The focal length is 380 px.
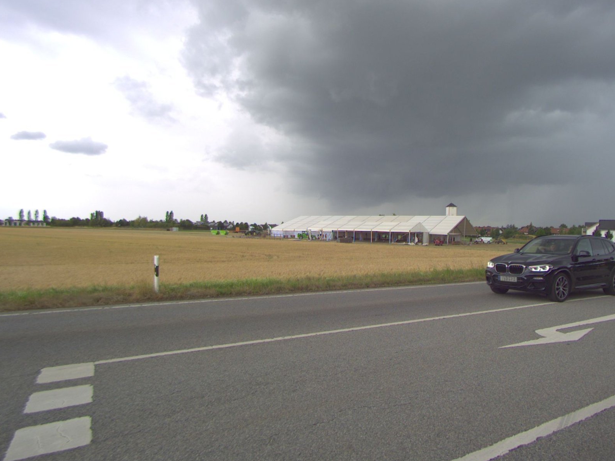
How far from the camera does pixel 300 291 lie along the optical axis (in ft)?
33.1

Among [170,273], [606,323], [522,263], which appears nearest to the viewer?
[606,323]

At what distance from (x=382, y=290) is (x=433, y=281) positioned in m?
3.07

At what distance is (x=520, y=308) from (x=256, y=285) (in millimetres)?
6408

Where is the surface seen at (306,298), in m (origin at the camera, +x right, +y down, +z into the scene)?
(-0.02, 1.55, 8.99)

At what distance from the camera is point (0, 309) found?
7.43 meters

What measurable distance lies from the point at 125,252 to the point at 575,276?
27301mm

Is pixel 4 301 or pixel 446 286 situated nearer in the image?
pixel 4 301

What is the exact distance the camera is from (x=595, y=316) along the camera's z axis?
7037mm

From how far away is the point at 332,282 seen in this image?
37.6 feet

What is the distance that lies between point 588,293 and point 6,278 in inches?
667

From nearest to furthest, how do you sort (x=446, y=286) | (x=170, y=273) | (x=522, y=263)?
1. (x=522, y=263)
2. (x=446, y=286)
3. (x=170, y=273)

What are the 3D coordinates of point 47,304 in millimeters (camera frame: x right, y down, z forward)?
(-5197, 1428, 7911)

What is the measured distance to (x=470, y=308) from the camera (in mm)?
7910

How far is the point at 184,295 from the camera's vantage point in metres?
9.16

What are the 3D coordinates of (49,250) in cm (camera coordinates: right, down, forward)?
(-1898, 140, 2916)

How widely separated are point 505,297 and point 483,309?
1.95m

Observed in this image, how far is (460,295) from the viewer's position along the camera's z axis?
964 cm

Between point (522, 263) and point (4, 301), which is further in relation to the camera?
point (522, 263)

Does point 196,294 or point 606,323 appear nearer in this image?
point 606,323

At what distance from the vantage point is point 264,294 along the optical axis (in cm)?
939

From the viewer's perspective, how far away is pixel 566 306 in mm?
8108

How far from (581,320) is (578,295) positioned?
3.62 metres
